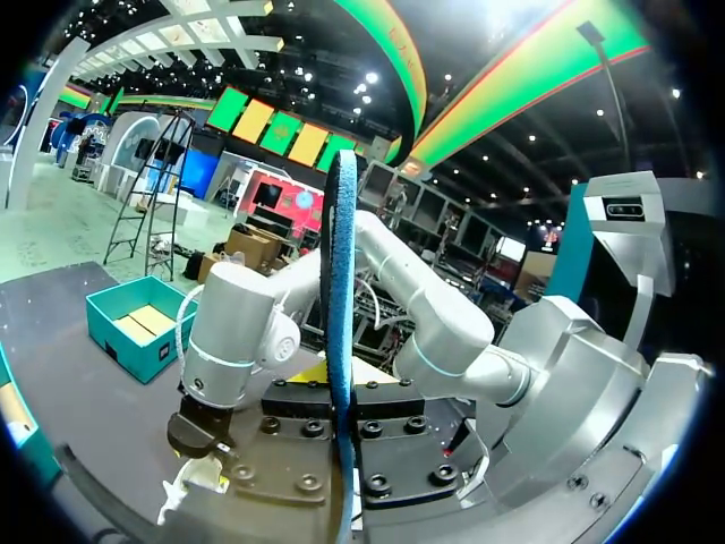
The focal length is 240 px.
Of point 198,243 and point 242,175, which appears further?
point 242,175

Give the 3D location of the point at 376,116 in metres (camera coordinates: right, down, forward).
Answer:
(0.641, -4.350, 5.719)

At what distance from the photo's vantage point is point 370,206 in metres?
2.33

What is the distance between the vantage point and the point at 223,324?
9.81 inches

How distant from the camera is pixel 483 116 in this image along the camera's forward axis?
3502 millimetres

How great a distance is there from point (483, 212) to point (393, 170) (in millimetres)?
5739

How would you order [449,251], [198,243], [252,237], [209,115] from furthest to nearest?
[209,115], [198,243], [252,237], [449,251]

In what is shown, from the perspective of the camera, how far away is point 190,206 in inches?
175.43

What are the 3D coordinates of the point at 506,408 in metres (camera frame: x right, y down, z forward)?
(0.340, 0.306, 0.387)

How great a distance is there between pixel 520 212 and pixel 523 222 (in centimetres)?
34.9

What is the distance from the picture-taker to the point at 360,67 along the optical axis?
3922 mm

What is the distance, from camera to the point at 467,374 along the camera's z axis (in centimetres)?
35.6

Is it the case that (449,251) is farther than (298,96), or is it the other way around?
(298,96)

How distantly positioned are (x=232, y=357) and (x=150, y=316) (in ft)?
2.53

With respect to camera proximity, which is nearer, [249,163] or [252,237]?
[252,237]

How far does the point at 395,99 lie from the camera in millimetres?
4194

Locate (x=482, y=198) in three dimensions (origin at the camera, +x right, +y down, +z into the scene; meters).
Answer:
(4.046, -2.277, 6.569)

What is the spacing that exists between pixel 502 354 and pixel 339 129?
799.3 cm

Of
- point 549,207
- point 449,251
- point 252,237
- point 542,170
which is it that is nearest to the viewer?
point 449,251

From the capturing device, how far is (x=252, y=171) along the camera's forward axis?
6.31 meters

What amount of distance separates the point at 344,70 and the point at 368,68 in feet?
2.30

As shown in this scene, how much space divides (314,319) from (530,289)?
6.43 m

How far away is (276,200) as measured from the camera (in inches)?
257.56
